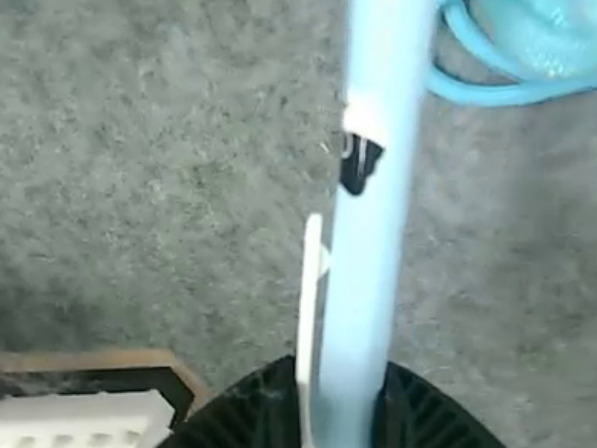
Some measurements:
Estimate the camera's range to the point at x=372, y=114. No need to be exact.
The point at x=372, y=114 sits about 10 centimetres away.
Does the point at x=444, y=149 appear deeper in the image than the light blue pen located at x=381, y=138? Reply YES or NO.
YES
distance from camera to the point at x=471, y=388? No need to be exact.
22 centimetres from the camera.
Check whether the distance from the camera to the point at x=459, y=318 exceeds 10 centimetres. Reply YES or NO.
YES
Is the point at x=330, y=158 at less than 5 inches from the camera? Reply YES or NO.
NO
